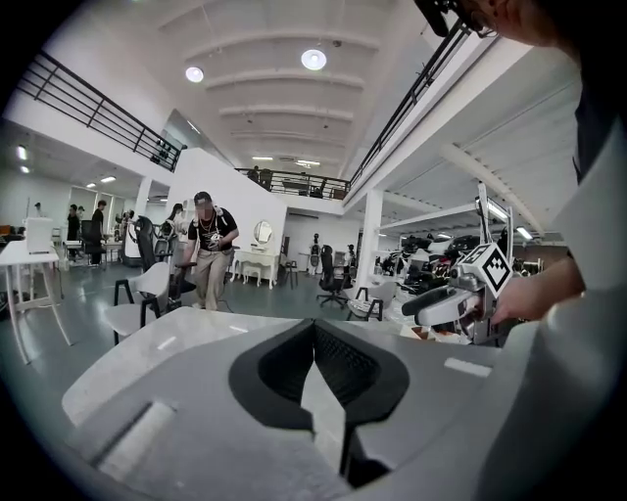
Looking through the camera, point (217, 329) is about 48 cm away.
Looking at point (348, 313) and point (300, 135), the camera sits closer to point (348, 313).
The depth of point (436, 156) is 164 cm.
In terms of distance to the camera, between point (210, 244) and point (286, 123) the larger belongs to point (286, 123).
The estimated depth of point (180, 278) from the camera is 126 cm.
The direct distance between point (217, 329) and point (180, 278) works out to 131 cm.
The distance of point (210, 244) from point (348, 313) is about 259 cm.
